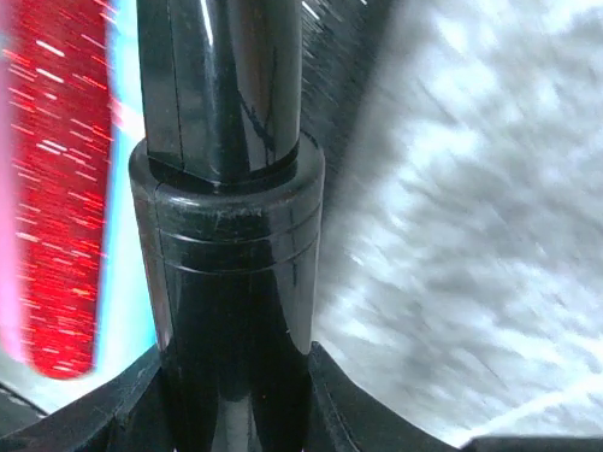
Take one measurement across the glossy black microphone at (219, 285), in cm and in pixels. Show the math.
Actual size ≈ 3.0 cm
Edges: (149, 285), (314, 285)
Size in the image = 314 - 149 = 165 px
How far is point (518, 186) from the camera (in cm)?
17.2
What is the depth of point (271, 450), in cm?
11.0
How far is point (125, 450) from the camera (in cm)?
8.3
